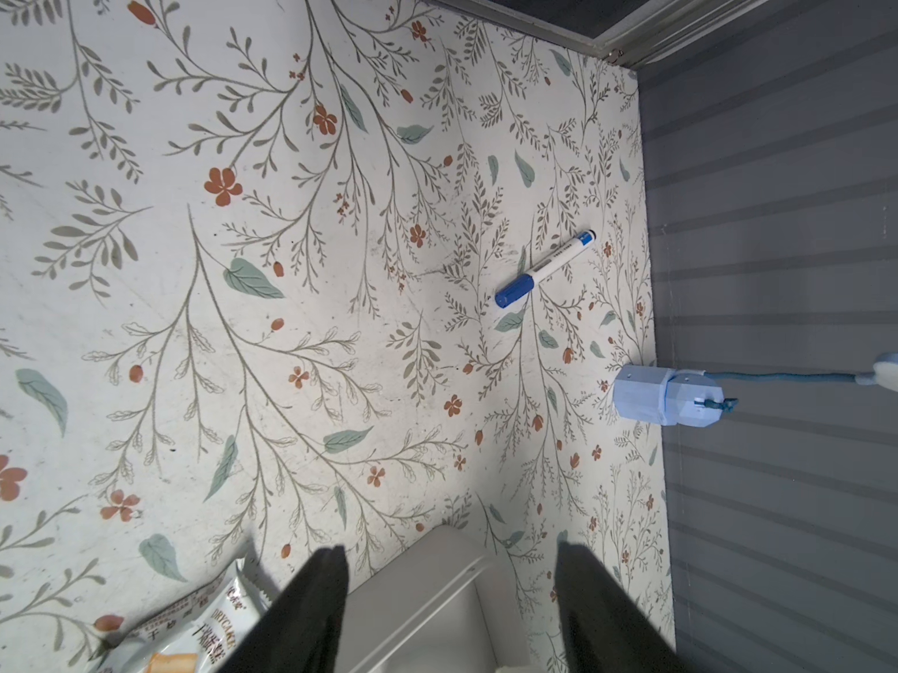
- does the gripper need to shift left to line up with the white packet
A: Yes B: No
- A
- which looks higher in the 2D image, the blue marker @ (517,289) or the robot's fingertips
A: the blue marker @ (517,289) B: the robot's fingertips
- A
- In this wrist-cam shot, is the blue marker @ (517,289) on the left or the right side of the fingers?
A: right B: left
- A
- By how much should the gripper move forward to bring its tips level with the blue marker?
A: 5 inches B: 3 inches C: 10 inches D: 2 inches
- C
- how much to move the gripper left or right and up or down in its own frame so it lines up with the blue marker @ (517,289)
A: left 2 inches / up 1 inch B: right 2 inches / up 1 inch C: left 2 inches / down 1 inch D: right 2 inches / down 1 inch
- D
